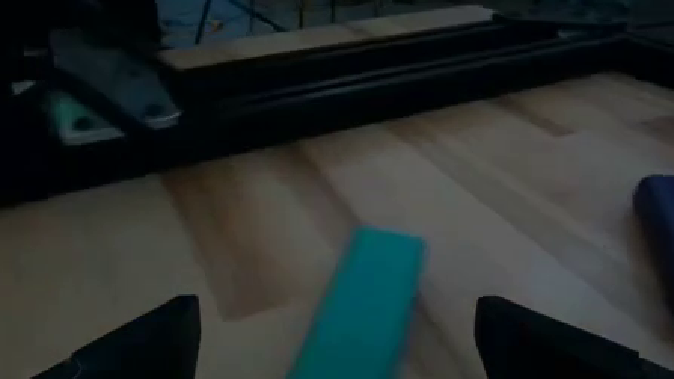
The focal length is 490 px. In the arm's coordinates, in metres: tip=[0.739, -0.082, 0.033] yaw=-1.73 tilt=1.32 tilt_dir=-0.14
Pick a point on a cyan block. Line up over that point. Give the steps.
Cyan block: at (350, 345)
Where the gripper would land: (342, 367)
Offset right in the picture ≈ 0.003 m
Offset up in the picture ≈ 0.007 m
Picture right, in the arm's axes = (cos(yaw), sin(yaw)) = (cos(-1.73), sin(-1.73)) = (-0.159, -0.987)
Picture up, in the arm's axes = (-sin(yaw), cos(yaw)) = (0.987, -0.159)
Move = offset right × picture right + offset up × picture up = 0.003 × (-0.159, -0.987) + 0.007 × (0.987, -0.159) = (0.006, -0.004) m
Goal = tip + move = (0.739, -0.082) + (0.006, -0.004) = (0.745, -0.086) m
Length of the move = √(0.006² + (-0.004)²) = 0.007 m
Lined up before moving (within 0.02 m)? 0.007 < 0.02, so yes
